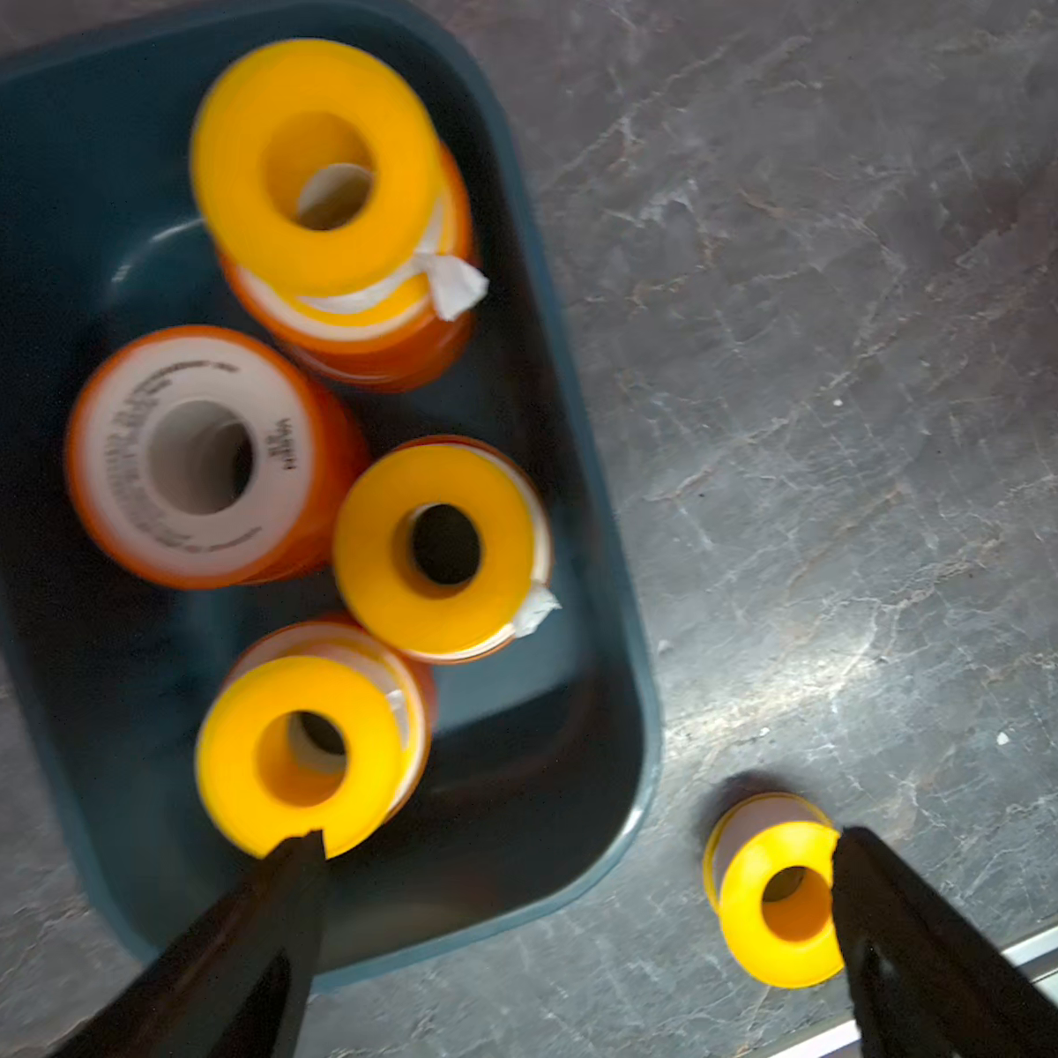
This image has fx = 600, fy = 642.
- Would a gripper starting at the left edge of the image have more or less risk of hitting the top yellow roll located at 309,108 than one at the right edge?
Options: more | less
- more
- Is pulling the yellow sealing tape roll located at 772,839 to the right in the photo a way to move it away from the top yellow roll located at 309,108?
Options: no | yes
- yes
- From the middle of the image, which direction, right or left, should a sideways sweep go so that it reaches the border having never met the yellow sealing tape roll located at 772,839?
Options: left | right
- left
